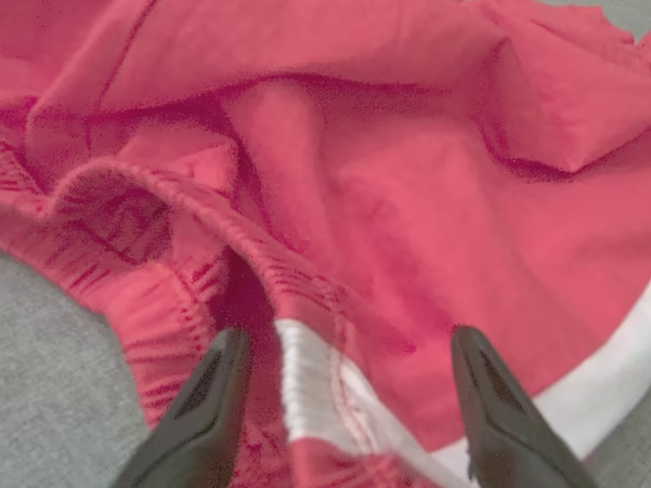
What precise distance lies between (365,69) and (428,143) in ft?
0.085

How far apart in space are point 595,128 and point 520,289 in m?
0.078

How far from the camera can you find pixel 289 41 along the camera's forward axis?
141mm

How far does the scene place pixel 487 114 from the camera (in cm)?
17.0

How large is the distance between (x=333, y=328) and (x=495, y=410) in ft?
0.113

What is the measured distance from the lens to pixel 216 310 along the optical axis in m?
0.117

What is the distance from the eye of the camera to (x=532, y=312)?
0.406 ft

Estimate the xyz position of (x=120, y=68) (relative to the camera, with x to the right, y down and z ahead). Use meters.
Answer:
(-0.051, -0.043, 0.139)

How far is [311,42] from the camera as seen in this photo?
5.56 inches

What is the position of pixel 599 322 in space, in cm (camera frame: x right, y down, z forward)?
(7.0, 2.0, 13.0)

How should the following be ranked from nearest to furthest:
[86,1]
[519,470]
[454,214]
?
[519,470] < [454,214] < [86,1]

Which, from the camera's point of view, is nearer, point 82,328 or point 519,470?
point 519,470

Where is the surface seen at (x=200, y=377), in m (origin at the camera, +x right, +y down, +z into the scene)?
(-0.021, 0.022, 0.088)

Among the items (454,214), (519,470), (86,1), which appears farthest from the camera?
(86,1)

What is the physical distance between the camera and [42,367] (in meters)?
0.123

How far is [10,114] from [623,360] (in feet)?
0.566

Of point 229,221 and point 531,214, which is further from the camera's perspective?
point 531,214

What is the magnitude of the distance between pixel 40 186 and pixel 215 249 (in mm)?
64

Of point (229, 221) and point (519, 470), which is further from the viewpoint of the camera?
point (229, 221)

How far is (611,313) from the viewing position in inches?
5.20

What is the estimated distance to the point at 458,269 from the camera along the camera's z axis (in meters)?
0.126

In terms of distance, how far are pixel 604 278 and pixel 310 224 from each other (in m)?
0.081

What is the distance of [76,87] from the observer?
0.141 metres
